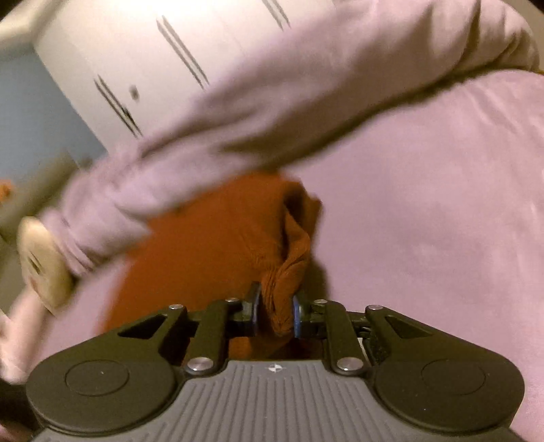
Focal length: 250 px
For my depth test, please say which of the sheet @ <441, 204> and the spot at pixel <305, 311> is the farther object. sheet @ <441, 204>
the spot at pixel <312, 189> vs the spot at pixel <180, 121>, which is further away spot at pixel <180, 121>
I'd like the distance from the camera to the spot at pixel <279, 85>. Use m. 0.289
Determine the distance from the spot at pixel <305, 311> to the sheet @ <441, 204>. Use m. 0.144
